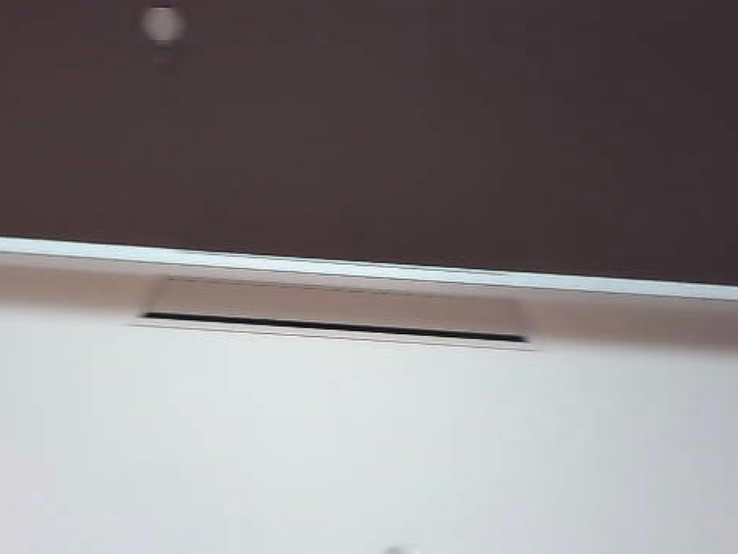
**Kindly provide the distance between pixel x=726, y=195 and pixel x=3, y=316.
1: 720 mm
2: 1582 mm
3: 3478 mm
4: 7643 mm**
1

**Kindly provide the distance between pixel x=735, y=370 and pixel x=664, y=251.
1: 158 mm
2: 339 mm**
1

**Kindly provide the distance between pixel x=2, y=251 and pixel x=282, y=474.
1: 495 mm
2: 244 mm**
1

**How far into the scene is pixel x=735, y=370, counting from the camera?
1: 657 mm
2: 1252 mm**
1

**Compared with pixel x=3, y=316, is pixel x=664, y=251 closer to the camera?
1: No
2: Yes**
1

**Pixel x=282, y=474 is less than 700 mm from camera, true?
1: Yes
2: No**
1

